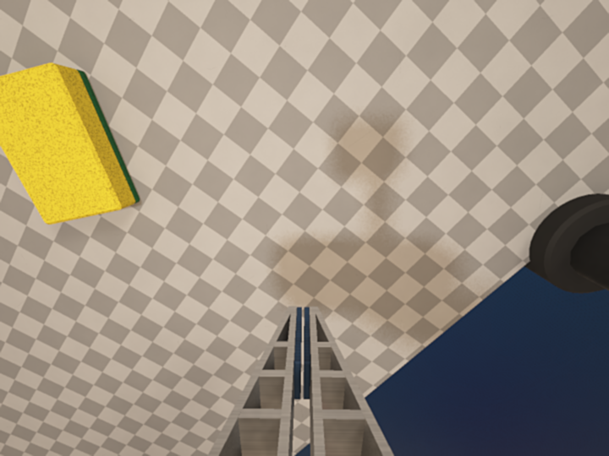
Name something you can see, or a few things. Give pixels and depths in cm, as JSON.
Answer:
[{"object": "sponge", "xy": [62, 144], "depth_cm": 19.5}]

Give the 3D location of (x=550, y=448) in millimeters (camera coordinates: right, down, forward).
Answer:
(1595, 1436, 1720)

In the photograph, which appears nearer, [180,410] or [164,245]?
[164,245]

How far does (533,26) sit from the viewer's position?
18.9 centimetres

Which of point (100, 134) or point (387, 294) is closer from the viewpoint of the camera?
point (100, 134)

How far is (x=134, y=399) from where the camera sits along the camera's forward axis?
0.325 meters

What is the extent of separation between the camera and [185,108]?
0.211 m

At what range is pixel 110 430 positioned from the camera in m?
0.345

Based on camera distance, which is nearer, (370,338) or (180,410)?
(370,338)

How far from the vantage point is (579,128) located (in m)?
0.212

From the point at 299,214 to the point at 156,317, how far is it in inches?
7.57

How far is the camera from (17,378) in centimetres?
31.6

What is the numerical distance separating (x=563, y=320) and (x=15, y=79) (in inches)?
80.01

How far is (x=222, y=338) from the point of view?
0.290 metres

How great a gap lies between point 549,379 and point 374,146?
2.087 m

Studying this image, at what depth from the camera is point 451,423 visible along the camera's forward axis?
65.03 inches

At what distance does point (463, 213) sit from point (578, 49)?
5.42 inches

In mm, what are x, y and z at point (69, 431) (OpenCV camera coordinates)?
(-308, 268, 347)
